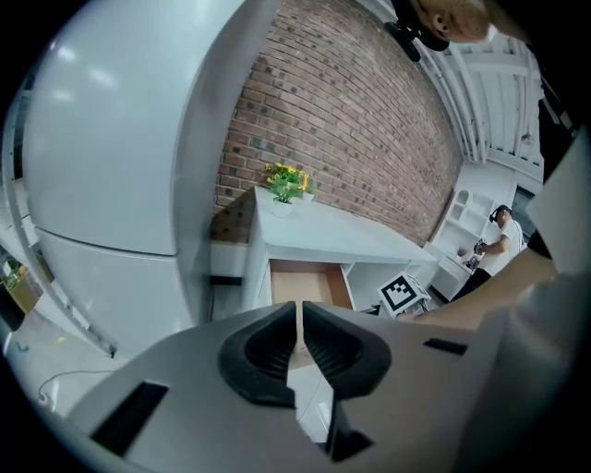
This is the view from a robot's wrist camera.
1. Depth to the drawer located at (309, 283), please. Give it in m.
0.516
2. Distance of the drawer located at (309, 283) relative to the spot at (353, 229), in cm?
28.9
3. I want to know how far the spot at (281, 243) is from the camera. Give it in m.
0.267
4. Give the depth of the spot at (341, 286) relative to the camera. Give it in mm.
482
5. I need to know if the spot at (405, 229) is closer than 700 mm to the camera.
No.
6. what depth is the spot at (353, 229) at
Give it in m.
0.572
